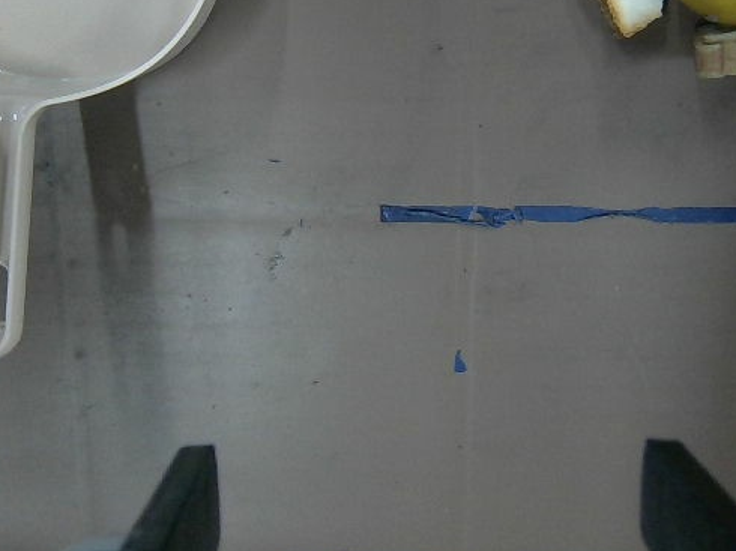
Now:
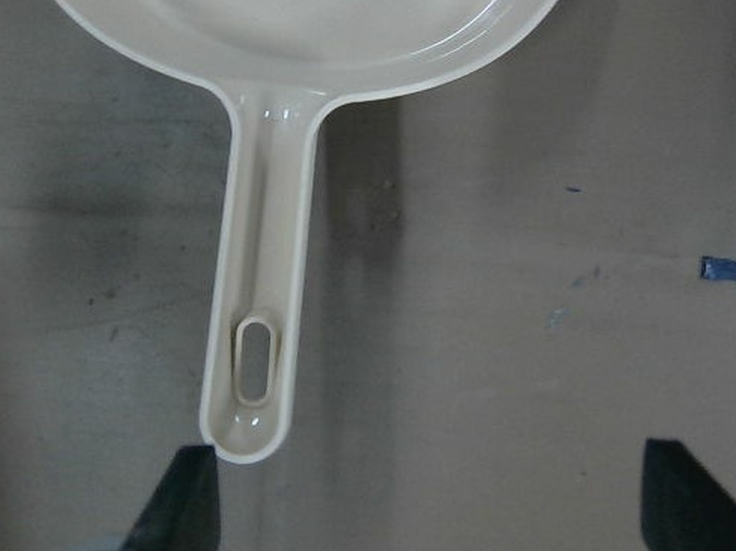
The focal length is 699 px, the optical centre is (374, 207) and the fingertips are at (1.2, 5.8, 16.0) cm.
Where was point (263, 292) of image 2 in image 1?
[5, 243]
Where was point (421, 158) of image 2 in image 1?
[157, 145]
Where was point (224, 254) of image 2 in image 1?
out of view
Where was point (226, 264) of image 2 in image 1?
out of view
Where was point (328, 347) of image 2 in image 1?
[105, 296]
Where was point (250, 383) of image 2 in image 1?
out of view
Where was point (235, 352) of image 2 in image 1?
out of view
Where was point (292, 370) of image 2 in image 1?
[17, 295]
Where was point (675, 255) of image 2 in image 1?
[359, 206]
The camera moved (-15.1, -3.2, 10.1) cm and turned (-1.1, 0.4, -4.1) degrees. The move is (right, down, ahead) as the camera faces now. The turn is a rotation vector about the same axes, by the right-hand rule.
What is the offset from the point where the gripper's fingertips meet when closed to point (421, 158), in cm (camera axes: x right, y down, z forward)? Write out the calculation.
Same point in image 1: (157, 145)
Lens distortion: small
With the camera's turn undone = (157, 145) rotated by (1.1, -0.4, 4.1) degrees = (157, 116)
Shift in x = 157 − 421 = -264 px
Pixels from centre = 157 − 374 = -217 px
Depth = (focal length × move right − pixels from centre × move ahead) ÷ shift = (699 × (-15.1) − (-217) × 10.1) ÷ (-264) = (-10554.9 − (-2191.7)) ÷ (-264) = -8363.2 ÷ (-264) = 31.7 cm
Right of the camera = (x − centre x) × depth ÷ focal length = (421 − 374) × 31.7 ÷ 699 = 2.1 cm
Down from the camera = (y − centre y) × depth ÷ focal length = (158 − 207) × 31.7 ÷ 699 = -2.2 cm
Offset = (right, down, depth) − fingertips = (2.1, -2.2, 31.7) − (1.2, 5.8, 16.0) = (0.9, -8.0, 15.7) cm
Between the fingers? no
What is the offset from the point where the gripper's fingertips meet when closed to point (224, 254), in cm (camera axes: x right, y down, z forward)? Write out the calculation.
Same point in image 1: out of view, so can't triangulate
Depth ≈ 24.2 cm
Right of the camera = (x − centre x) × depth ÷ focal length = (224 − 374) × 24.2 ÷ 699 = -5.2 cm
Down from the camera = (y − centre y) × depth ÷ focal length = (254 − 207) × 24.2 ÷ 699 = 1.6 cm
Offset = (right, down, depth) − fingertips = (-5.2, 1.6, 24.2) − (1.2, 5.8, 16.0) = (-6.4, -4.2, 8.2) cm
Between the fingers? no
